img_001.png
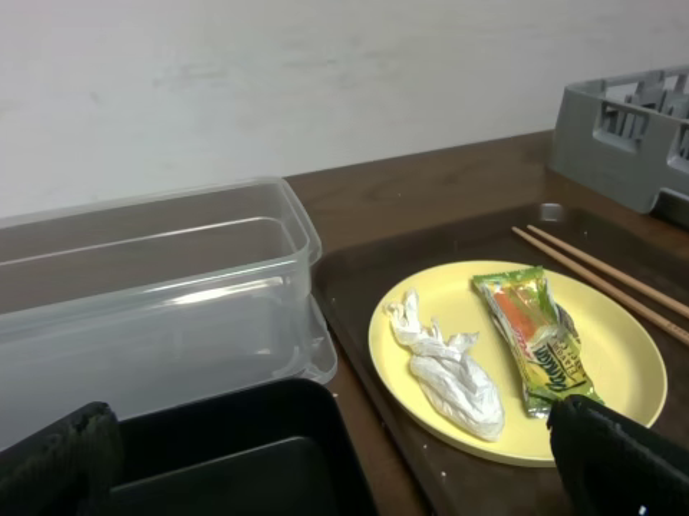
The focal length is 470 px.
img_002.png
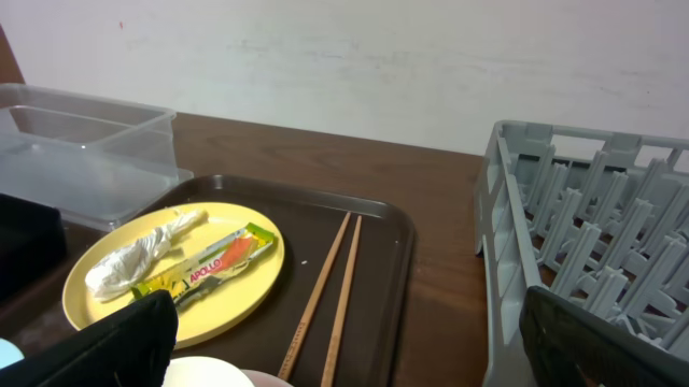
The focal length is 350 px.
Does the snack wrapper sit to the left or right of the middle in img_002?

left

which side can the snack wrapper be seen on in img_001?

right

